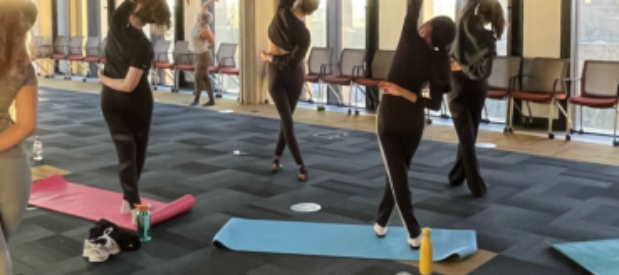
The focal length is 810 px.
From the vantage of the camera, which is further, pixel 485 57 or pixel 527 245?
pixel 485 57

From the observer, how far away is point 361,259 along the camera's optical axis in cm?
483

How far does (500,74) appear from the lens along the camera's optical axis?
10.1 metres

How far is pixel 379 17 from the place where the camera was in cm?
1184

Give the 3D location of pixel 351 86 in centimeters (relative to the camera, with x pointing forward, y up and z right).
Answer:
(1200, 76, 63)

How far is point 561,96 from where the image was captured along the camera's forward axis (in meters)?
9.47

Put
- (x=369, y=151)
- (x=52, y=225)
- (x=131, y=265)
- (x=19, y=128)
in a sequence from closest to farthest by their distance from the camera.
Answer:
(x=19, y=128) → (x=131, y=265) → (x=52, y=225) → (x=369, y=151)

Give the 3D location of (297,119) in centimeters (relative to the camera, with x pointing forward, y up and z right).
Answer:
(1111, 24, -16)

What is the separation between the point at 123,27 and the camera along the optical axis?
5.20 meters

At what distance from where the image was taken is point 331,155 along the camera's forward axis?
27.4 feet

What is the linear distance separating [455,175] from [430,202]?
0.66 meters

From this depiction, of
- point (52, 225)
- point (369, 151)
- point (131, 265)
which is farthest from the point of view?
point (369, 151)

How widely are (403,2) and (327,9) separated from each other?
4.45ft

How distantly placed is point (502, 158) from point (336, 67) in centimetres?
444

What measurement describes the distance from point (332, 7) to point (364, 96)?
4.75ft

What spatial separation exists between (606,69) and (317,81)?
403 cm

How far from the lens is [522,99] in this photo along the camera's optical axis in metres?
9.68

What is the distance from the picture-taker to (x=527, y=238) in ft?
17.2

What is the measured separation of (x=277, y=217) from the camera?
5.81 metres

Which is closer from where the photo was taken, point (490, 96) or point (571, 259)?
point (571, 259)

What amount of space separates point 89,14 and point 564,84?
34.9ft

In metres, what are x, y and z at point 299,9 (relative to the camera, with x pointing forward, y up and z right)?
(6.30, 0.99, -0.08)

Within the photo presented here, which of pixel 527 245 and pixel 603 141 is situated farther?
pixel 603 141
